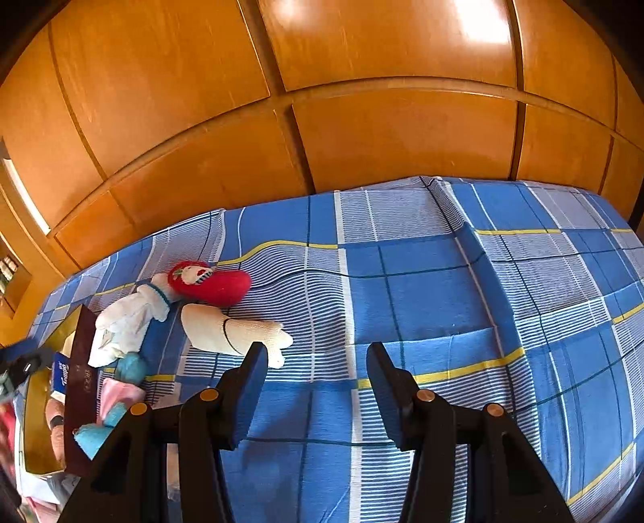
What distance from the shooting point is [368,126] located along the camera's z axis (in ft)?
0.981

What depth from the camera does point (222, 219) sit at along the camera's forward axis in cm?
34.5

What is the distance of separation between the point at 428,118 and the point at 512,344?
31.7 centimetres

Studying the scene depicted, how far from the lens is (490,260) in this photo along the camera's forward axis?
0.223 meters

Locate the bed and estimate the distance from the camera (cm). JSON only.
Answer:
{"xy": [442, 290], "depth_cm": 21.5}

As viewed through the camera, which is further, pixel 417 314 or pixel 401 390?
pixel 417 314

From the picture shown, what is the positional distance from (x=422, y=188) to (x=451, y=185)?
4.5 centimetres

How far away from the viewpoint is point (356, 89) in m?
0.257

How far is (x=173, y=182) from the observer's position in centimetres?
35.9

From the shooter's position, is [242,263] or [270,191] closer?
[242,263]

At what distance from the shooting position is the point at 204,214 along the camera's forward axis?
0.374 meters

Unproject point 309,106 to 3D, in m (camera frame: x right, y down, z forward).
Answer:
(-0.010, -0.242, 0.278)

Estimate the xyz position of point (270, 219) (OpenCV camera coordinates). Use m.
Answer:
(-0.060, -0.082, 0.312)

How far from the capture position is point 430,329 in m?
0.193

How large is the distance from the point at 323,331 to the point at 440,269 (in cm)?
13.4

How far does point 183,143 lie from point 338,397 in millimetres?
407

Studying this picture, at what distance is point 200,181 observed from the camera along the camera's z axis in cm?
36.3

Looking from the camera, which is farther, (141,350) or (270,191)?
(270,191)
